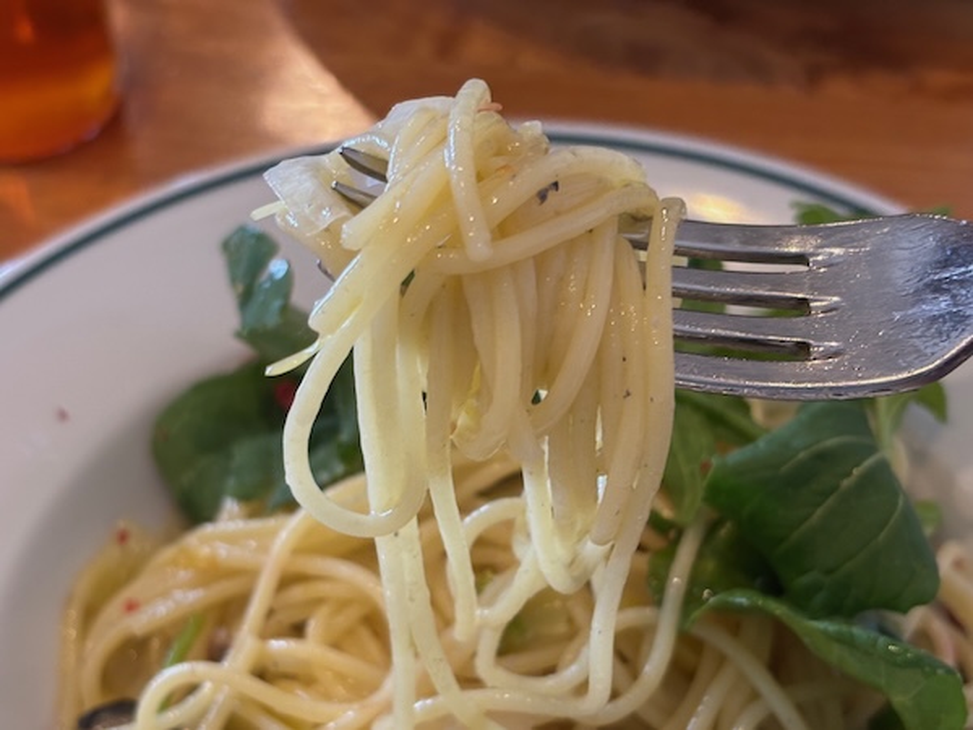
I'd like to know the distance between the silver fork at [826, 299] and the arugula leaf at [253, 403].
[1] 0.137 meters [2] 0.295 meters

1

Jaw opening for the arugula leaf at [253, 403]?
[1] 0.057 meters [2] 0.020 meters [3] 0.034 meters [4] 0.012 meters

3

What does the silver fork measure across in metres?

0.022 meters

